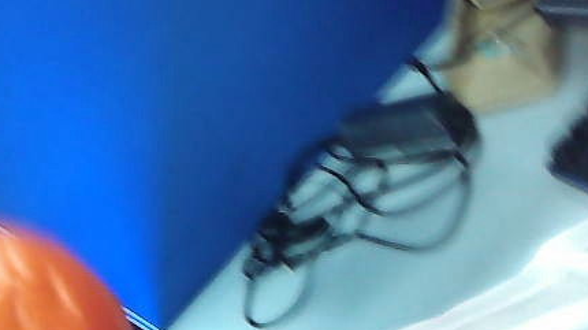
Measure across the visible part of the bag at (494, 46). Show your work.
Real size ≈ 9.5 cm
Edge pixels: (452, 44), (559, 50)
Size in pixels = √((559 - 452)² + (50 - 44)²) = 107 px
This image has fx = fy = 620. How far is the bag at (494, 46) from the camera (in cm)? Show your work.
Distance from the camera = focal length × real size / size in pixels = 620 × 9.5 / 107 = 55.0 cm
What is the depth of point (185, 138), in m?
0.607
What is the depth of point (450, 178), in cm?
55.2
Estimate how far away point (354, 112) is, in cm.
61.0
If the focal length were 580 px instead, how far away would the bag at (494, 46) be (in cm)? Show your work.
Distance from the camera = focal length × real size / size in pixels = 580 × 9.5 / 107 = 51.5 cm
